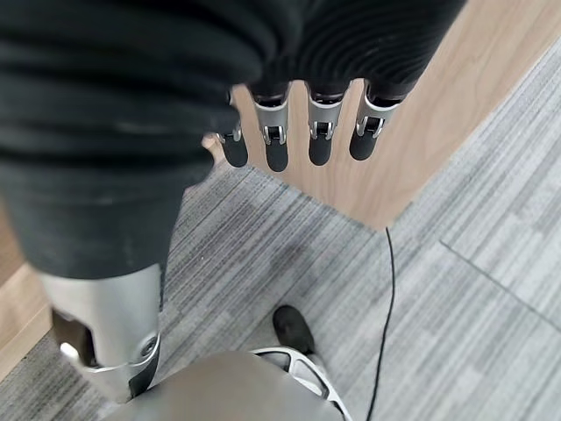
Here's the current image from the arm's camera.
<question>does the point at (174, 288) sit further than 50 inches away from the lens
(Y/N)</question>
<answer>N</answer>
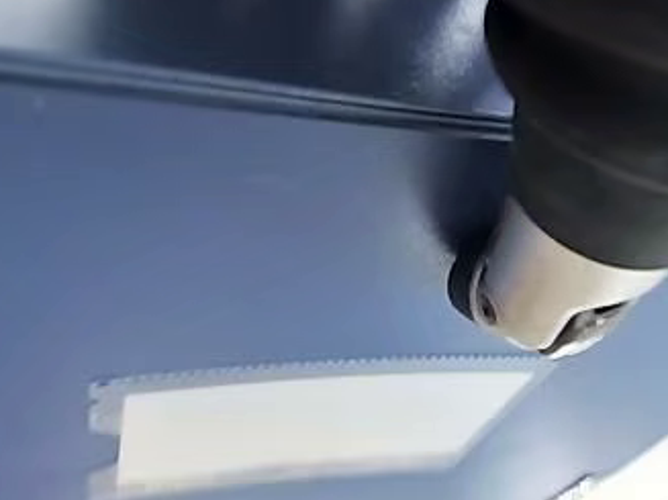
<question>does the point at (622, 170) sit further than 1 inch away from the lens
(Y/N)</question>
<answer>Y</answer>
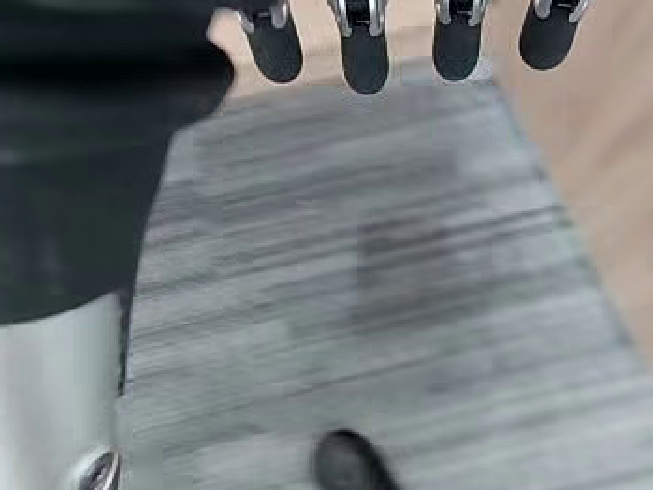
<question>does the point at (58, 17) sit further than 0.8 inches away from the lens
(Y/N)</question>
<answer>Y</answer>
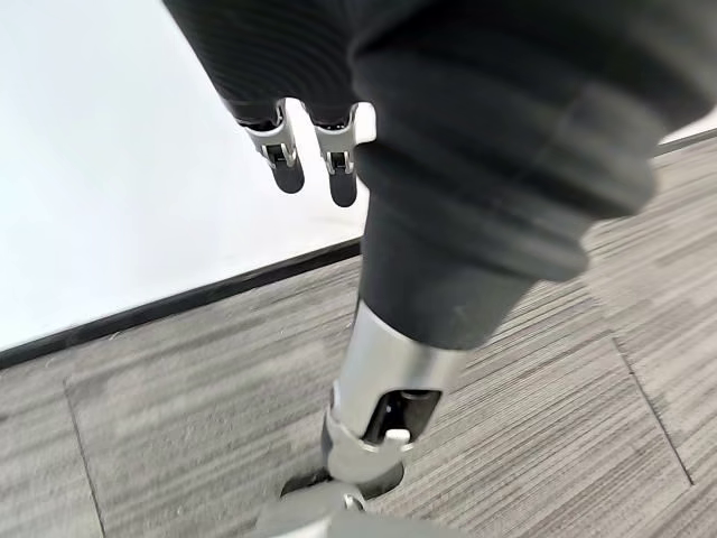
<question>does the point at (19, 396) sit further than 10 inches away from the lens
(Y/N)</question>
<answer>Y</answer>
